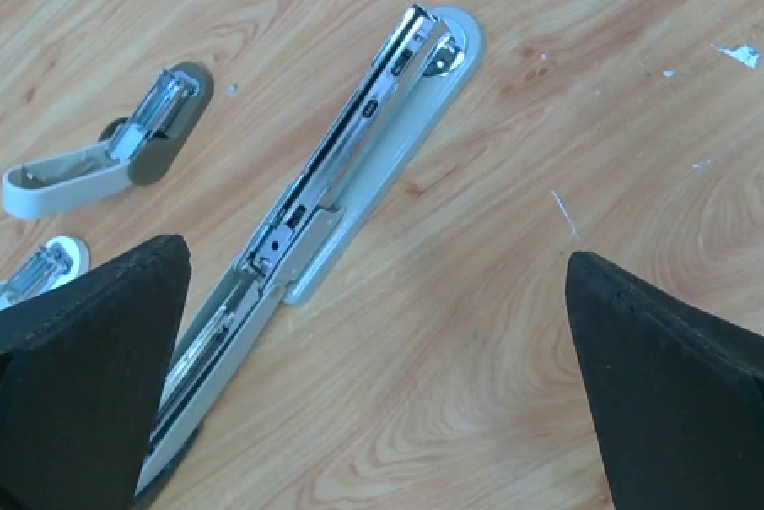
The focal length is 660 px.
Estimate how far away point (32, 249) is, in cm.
36.0
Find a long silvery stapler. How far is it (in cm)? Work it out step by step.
Pixel: (430, 53)
Opposite edges: (255, 234), (320, 279)
Size in pixels = √((320 − 255)² + (279 − 234)²) = 79 px
Real size ≈ 3.6 cm
Distance from the camera = focal length × real size / size in pixels = 660 × 3.6 / 79 = 30.1 cm
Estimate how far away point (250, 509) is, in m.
0.29
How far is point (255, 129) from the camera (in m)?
0.33
